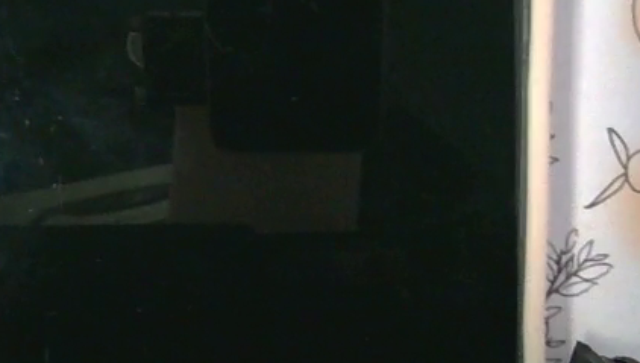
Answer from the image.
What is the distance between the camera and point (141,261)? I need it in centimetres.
~8.9 centimetres
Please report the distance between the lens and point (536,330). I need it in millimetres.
~97 millimetres
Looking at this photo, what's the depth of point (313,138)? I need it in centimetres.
~8.8 centimetres
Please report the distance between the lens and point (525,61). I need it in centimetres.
~9.1 centimetres
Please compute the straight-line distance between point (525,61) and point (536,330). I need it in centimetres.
~3.8 centimetres
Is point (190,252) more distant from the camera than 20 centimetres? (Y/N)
N
